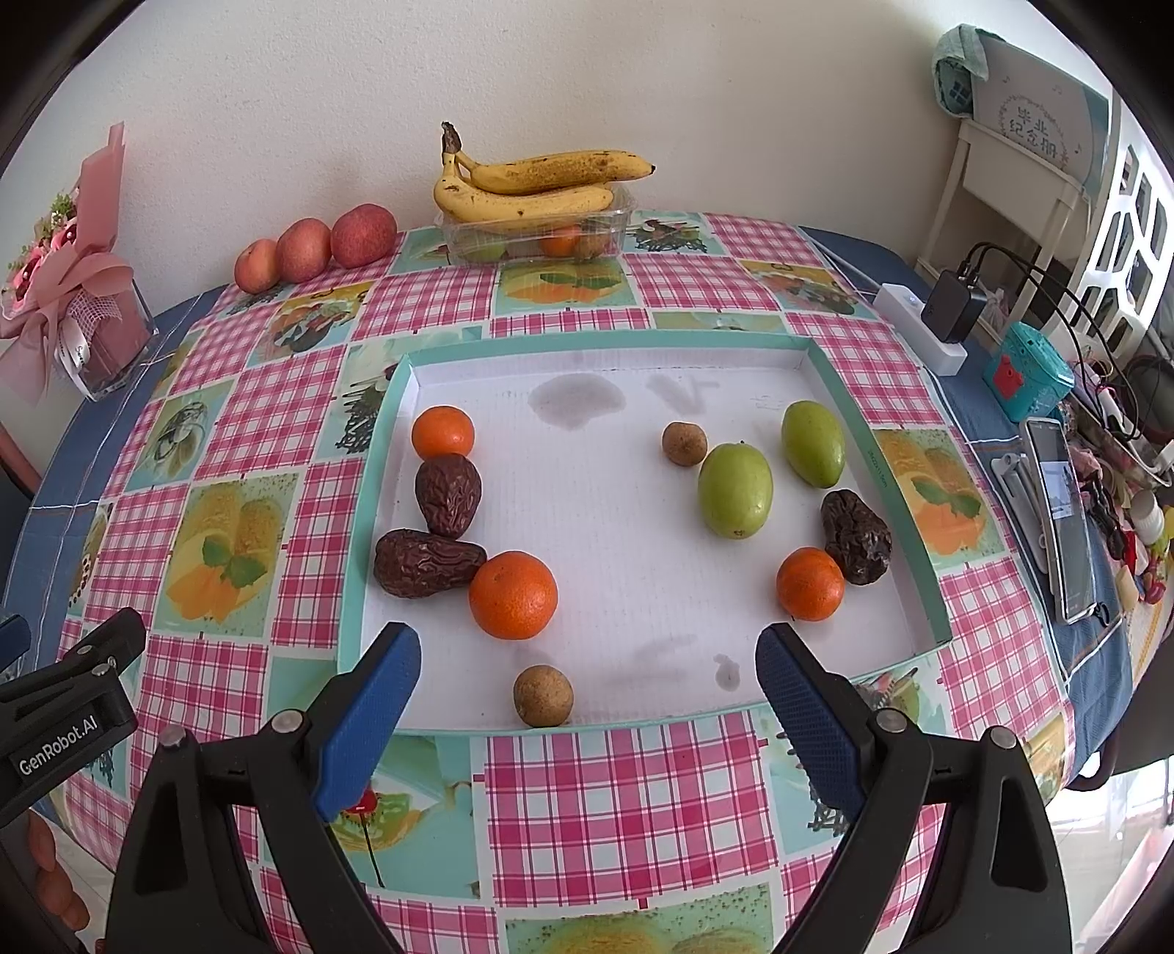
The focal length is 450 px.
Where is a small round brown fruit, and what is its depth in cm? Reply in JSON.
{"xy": [544, 697], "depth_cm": 16.7}
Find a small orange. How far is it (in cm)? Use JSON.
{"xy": [511, 591], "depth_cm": 18.2}
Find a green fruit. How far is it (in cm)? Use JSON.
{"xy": [735, 485], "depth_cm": 20.7}
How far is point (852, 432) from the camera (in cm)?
25.6
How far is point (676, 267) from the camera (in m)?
0.39
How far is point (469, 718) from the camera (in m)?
0.18
